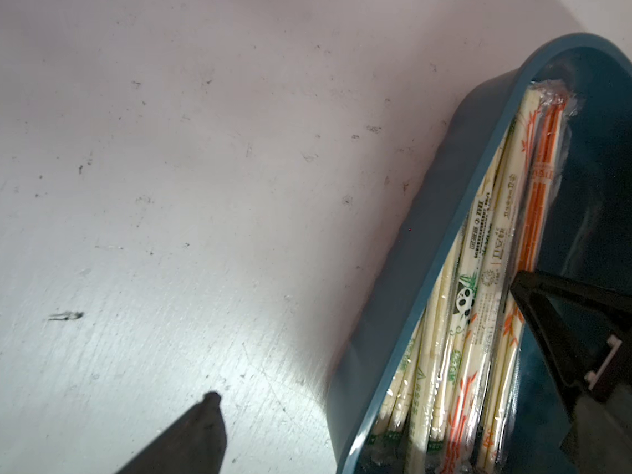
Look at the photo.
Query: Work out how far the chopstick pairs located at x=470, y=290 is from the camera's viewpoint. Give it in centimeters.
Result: 21.2 cm
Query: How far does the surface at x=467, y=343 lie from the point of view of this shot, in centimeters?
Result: 21.8 cm
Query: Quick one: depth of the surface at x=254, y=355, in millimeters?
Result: 197 mm
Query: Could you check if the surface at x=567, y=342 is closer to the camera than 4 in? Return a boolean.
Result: false
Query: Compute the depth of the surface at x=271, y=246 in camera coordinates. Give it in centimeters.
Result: 18.7 cm
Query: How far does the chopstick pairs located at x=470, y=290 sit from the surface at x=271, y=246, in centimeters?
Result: 11.8 cm
